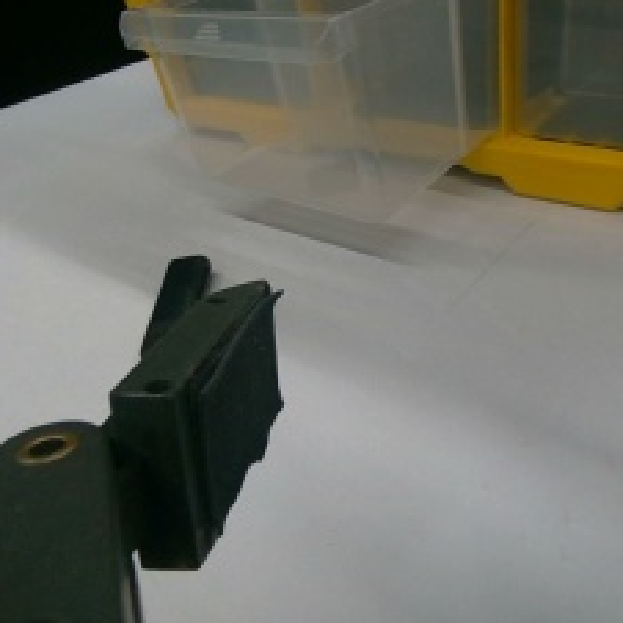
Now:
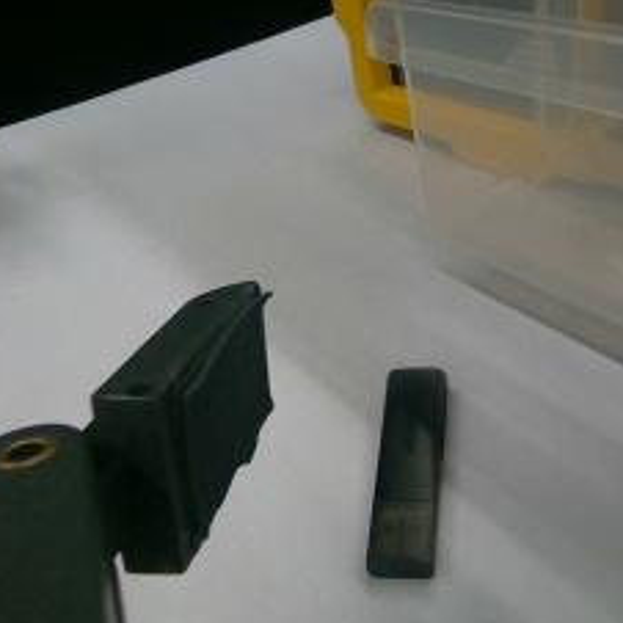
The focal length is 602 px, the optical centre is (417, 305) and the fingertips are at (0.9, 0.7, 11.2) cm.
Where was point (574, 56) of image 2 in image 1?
[229, 31]
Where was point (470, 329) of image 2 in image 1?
[235, 240]
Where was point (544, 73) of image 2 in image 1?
[213, 41]
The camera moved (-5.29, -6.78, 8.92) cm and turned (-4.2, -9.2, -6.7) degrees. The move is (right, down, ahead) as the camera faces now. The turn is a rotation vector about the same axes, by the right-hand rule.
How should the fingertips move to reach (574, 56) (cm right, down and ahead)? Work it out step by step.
Same point in image 1: (229, 31)
Lens distortion: small
Without the rotation = (229, 31) rotated by (4.2, 9.2, 6.7) degrees = (361, -29)
Shift in x = 361 - 574 = -213 px
Pixels from centre = 361 - 417 = -56 px
Depth = (focal length * move right - pixels from centre * move ahead) / shift = (602 * (-5.29) - (-56) * 8.92) / (-213) = (-3184.58 - (-499.52)) / (-213) = -2685.06 / (-213) = 12.6 cm
Right of the camera = (x - centre x) * depth / focal length = (574 - 417) * 12.6 / 602 = 3.3 cm
Down from the camera = (y - centre y) * depth / focal length = (56 - 305) * 12.6 / 602 = -5.2 cm
From the fingertips = (right, down, depth) - fingertips = (3.3, -5.2, 12.6) - (0.9, 0.7, 11.2) = (2.4, -5.9, 1.4) cm
Would the fingertips close on that exact spot? no
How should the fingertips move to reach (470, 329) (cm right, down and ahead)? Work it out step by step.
Same point in image 1: (235, 240)
Lens distortion: small
Without the rotation = (235, 240) rotated by (4.2, 9.2, 6.7) degrees = (346, 183)
Shift in y = 183 - 329 = -146 px
Pixels from centre = 183 - 305 = -122 px
Depth = (focal length * move down - pixels from centre * move ahead) / shift = (602 * (-6.78) - (-122) * 8.92) / (-146) = (-4081.56 - (-1088.24)) / (-146) = -2993.32 / (-146) = 20.5 cm
Right of the camera = (x - centre x) * depth / focal length = (470 - 417) * 20.5 / 602 = 1.8 cm
Down from the camera = (y - centre y) * depth / focal length = (329 - 305) * 20.5 / 602 = 0.8 cm
From the fingertips = (right, down, depth) - fingertips = (1.8, 0.8, 20.5) - (0.9, 0.7, 11.2) = (0.9, 0.1, 9.3) cm
Would the fingertips close on that exact spot? no
